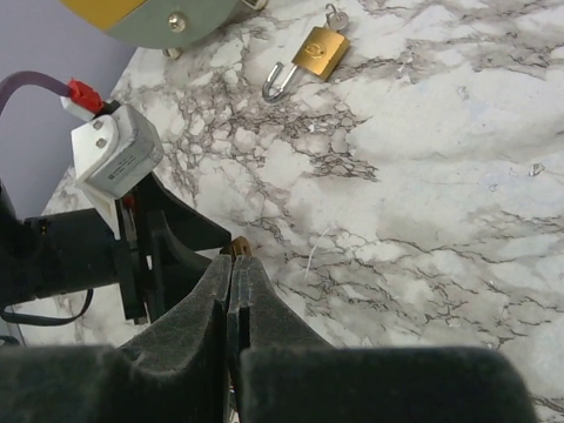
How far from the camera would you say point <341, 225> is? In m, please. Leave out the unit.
0.345
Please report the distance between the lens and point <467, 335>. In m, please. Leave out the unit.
0.262
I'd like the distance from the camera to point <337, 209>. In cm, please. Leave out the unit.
35.3
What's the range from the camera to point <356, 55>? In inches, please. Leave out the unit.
15.9
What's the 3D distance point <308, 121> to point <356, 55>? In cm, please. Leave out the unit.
7.0
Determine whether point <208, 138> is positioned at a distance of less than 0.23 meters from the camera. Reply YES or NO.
NO
